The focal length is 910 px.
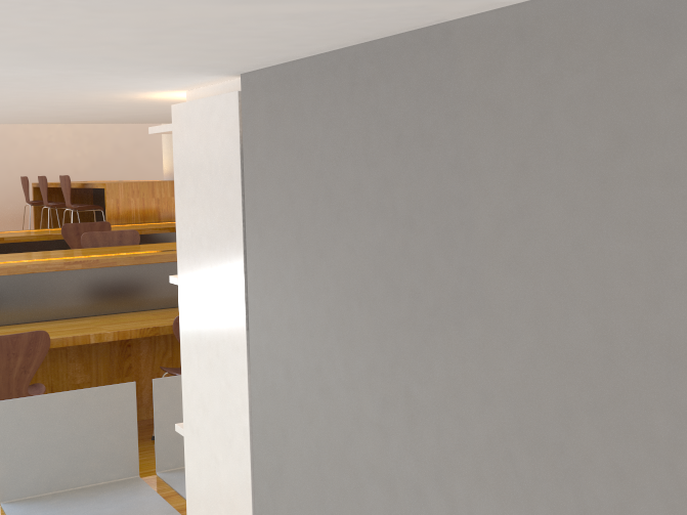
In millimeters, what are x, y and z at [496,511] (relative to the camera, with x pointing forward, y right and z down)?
(1065, 175, 291)

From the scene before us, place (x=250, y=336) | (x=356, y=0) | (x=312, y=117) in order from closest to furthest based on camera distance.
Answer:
(x=356, y=0)
(x=312, y=117)
(x=250, y=336)

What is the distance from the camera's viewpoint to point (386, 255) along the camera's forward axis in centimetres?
122

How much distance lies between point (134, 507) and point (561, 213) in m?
2.25

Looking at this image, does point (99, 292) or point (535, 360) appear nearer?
point (535, 360)

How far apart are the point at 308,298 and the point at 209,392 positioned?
0.50 meters

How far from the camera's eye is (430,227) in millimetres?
1131

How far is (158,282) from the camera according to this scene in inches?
201

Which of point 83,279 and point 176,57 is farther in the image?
point 83,279

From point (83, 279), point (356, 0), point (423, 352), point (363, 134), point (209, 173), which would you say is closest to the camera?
point (356, 0)

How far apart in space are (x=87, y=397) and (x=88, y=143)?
9.12m

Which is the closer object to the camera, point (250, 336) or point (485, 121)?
point (485, 121)

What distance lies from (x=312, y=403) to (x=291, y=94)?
0.49 meters

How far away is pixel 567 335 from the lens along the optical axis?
94cm

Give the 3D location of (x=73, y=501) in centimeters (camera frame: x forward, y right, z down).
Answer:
(290, -86, 78)

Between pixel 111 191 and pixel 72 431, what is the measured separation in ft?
17.7

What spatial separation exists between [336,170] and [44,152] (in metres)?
10.7

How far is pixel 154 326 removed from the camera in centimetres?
458

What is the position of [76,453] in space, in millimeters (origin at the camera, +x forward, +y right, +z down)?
(3006, -885, 646)

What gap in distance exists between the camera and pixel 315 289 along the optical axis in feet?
4.59

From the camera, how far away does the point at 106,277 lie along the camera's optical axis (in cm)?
496

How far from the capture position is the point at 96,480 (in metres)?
3.05

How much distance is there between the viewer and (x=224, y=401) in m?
1.75
